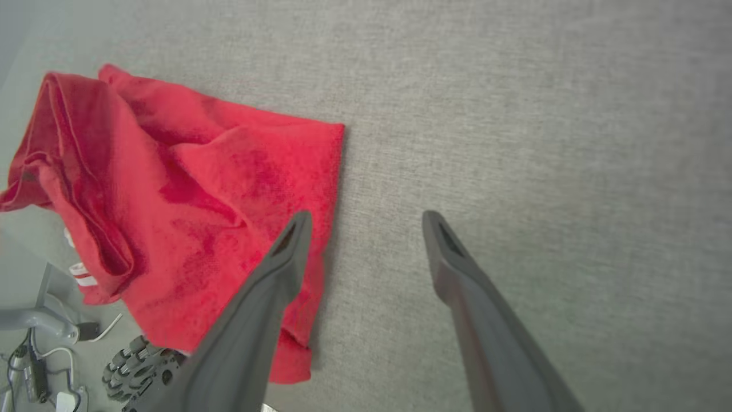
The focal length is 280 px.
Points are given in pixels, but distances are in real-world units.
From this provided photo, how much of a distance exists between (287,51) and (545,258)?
0.193m

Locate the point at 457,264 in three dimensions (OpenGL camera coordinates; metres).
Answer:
(0.027, -0.017, -0.080)

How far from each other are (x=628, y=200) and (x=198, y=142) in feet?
0.747

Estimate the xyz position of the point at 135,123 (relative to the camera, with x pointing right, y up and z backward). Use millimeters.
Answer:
(-135, 47, -160)

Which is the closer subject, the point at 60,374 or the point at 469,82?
the point at 469,82

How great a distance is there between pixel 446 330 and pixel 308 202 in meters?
0.095

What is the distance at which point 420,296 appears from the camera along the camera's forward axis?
0.139 meters

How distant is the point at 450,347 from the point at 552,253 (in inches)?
2.52

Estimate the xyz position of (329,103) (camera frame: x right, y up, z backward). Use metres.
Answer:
(-0.021, 0.060, -0.166)

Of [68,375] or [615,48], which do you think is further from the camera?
[68,375]

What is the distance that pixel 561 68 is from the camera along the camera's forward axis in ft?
0.427

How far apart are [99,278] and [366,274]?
6.08 inches

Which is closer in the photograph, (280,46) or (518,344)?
(518,344)

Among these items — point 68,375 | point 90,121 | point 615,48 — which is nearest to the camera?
point 615,48

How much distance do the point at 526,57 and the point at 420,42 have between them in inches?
2.17

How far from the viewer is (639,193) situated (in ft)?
0.375

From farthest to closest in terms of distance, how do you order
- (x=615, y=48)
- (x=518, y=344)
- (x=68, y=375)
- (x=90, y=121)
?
(x=68, y=375) > (x=90, y=121) > (x=615, y=48) > (x=518, y=344)

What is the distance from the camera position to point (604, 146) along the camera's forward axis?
12.0 centimetres

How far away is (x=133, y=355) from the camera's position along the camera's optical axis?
1.420 feet

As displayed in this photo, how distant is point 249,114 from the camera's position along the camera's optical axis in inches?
6.84

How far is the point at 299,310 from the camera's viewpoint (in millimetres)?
145

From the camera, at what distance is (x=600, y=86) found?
0.124 metres

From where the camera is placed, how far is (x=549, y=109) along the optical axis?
0.422 ft
